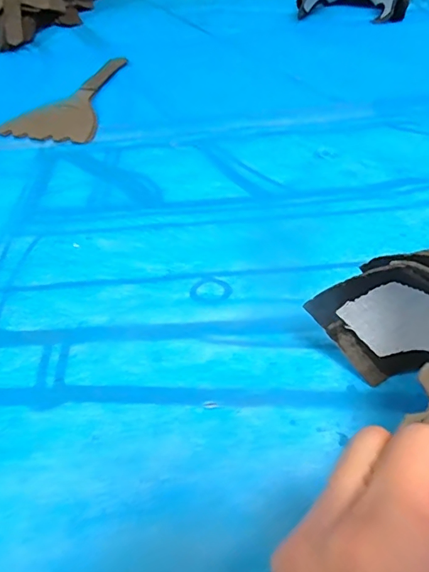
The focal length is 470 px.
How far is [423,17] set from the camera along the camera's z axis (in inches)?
26.04

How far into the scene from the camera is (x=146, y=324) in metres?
0.326

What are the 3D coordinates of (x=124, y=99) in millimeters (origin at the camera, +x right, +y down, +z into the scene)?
(-107, -222, 573)

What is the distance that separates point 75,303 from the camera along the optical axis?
0.347 metres

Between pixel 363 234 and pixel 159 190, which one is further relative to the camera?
pixel 159 190

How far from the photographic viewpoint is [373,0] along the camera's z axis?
0.692m

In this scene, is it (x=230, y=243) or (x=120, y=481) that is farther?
(x=230, y=243)

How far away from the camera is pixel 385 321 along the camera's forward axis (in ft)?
0.872

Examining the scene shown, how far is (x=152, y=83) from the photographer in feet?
1.983

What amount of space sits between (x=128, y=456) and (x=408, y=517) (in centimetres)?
17.1

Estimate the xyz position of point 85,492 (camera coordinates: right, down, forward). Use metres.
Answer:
(-0.067, 0.107, 0.243)

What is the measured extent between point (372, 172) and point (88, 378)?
305 millimetres

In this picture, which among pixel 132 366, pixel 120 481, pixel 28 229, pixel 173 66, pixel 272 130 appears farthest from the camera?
pixel 173 66

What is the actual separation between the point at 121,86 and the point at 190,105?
0.356ft

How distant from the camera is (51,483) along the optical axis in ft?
0.817

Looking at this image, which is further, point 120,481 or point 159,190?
point 159,190

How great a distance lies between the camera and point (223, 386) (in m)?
0.285

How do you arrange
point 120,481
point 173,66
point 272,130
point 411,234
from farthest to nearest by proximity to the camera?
1. point 173,66
2. point 272,130
3. point 411,234
4. point 120,481

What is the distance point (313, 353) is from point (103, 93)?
0.448 meters

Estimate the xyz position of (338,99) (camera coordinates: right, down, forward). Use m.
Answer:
(0.139, -0.210, 0.536)

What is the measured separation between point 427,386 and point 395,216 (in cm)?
23.2

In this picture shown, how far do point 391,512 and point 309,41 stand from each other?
2.172 feet

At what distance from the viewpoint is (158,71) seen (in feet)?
2.076
